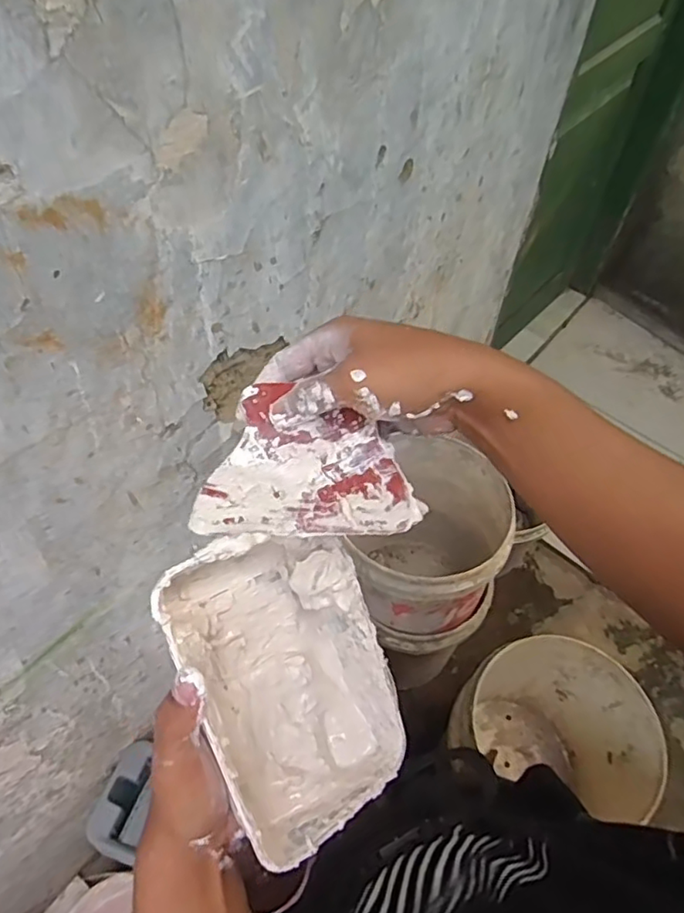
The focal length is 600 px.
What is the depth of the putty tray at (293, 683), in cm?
34.4
